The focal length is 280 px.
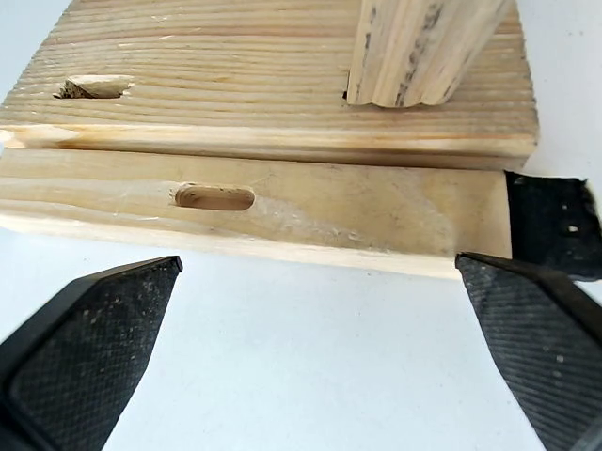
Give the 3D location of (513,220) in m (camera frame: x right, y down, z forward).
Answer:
(0.073, -0.008, 0.102)

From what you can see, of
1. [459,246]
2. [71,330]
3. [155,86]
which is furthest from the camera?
[155,86]

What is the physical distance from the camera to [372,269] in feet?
0.367

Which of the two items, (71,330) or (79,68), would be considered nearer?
(71,330)

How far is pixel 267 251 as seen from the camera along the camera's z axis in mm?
111

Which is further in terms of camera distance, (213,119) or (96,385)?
(213,119)

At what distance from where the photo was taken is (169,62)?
12.4cm

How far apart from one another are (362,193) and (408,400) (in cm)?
7.6

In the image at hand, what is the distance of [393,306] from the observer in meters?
0.114

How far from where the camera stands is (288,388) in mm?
109

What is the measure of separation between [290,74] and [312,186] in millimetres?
48

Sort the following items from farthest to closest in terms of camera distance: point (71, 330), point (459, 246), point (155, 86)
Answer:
point (155, 86) > point (459, 246) > point (71, 330)

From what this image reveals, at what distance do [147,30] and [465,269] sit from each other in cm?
17.2

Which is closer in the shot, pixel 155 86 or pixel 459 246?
pixel 459 246

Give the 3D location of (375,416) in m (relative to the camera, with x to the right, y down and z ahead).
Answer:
(0.024, 0.062, 0.102)

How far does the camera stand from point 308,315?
117mm

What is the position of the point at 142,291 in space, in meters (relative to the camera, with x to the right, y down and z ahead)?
(-0.045, 0.013, 0.077)

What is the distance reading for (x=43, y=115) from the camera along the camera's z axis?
12.3 centimetres

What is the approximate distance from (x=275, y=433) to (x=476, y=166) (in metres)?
0.122

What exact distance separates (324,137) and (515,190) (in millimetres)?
72

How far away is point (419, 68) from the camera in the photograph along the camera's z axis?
8.3 cm

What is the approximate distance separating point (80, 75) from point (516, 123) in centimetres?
18.1

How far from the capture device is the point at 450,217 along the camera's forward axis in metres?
0.089
